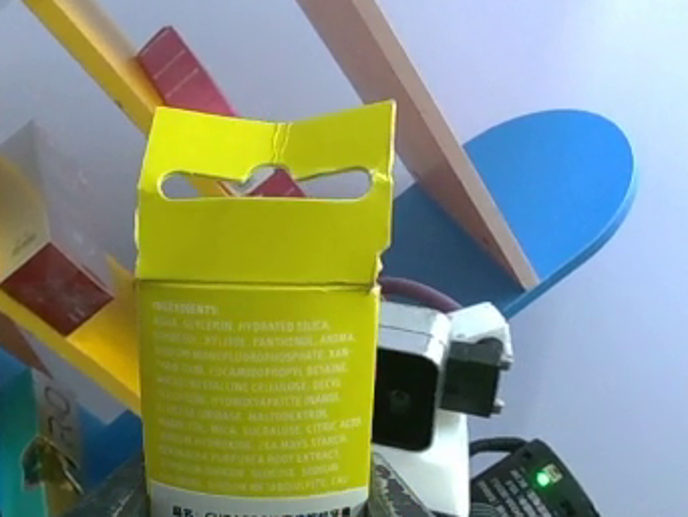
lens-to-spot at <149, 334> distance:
10.8 centimetres
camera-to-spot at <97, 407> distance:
73.5 centimetres
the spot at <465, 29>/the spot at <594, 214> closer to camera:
the spot at <594, 214>
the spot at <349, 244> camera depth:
10.6 centimetres
